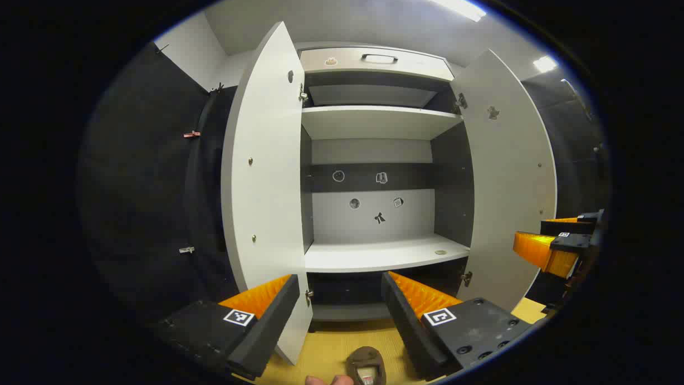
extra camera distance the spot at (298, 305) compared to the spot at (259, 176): 3.6 in
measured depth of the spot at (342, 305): 17.9 in
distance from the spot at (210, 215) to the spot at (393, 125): 40.7 in
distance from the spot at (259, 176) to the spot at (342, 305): 19.9 in
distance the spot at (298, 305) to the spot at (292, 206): 9.7 in
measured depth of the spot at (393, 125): 20.9 in
